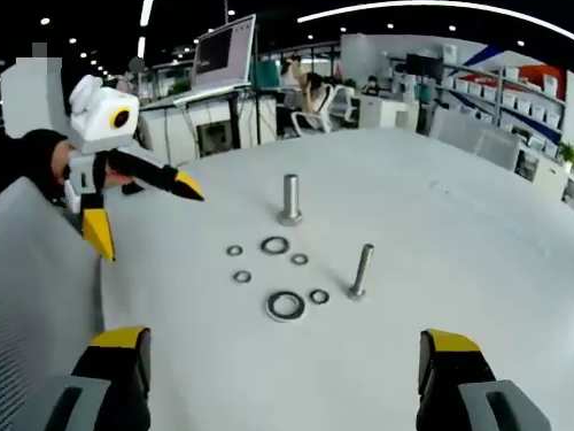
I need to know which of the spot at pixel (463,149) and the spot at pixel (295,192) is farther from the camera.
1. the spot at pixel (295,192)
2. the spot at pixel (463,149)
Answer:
2
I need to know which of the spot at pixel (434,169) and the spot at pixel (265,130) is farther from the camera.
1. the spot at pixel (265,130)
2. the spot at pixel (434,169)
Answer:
1
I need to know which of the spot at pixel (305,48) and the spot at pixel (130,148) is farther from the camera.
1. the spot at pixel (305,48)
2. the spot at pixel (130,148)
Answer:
1
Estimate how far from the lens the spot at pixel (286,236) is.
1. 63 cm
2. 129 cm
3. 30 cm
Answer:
3
